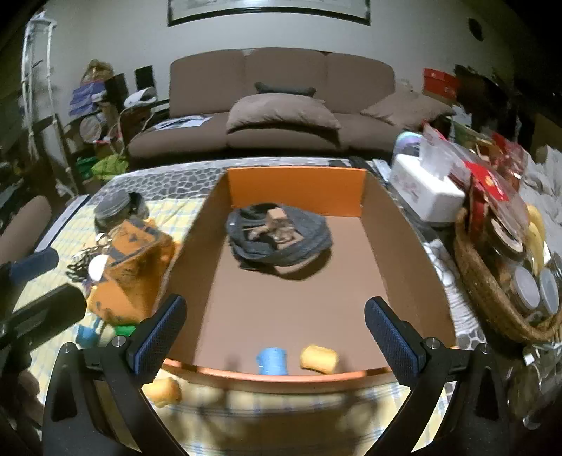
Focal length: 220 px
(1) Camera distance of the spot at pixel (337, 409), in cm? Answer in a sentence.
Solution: The z-distance from the camera to the spot at pixel (337, 409) is 16.0 cm.
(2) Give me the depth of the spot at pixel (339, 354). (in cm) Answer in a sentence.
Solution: The distance between the lens and the spot at pixel (339, 354) is 20.3 cm.
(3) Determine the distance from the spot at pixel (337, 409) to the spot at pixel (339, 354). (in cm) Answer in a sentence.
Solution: The estimated distance from the spot at pixel (339, 354) to the spot at pixel (337, 409) is 6.5 cm.
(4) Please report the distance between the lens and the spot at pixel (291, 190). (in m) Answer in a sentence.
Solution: The distance between the lens and the spot at pixel (291, 190) is 0.365 m.
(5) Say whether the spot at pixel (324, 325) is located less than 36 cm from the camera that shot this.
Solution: Yes.
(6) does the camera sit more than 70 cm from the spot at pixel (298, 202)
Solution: No.
